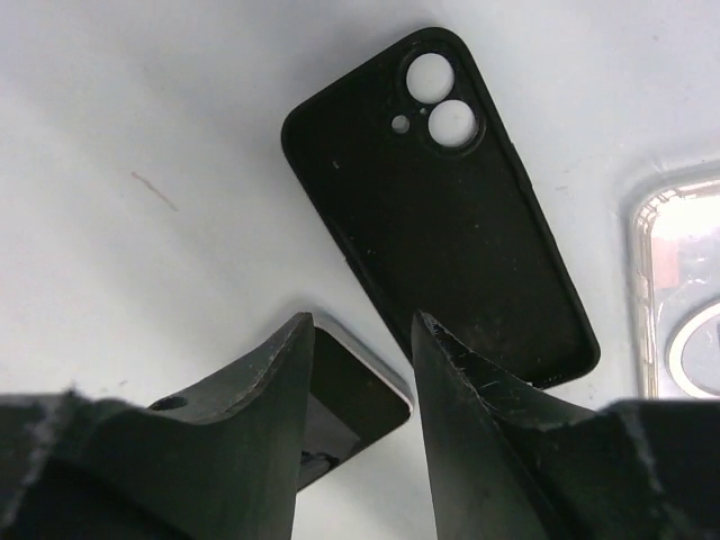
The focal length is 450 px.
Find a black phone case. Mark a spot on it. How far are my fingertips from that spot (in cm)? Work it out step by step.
Where the fingertips would meet: at (356, 318), depth ≈ 14.9 cm
Black phone case: at (441, 231), depth ≈ 17.6 cm
Ahead = object depth - fingertip depth = 17.6 - 14.9 = 2.7 cm
Right of the fingertips ≈ 3.4 cm
Down from the fingertips ≈ -3.1 cm
Distance = √(ahead² + right² + down²) = √(2.7² + 3.4² + (-3.1)²) = 5.3 cm
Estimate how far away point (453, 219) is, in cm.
17.3
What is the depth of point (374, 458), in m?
0.241
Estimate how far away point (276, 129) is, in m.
0.179
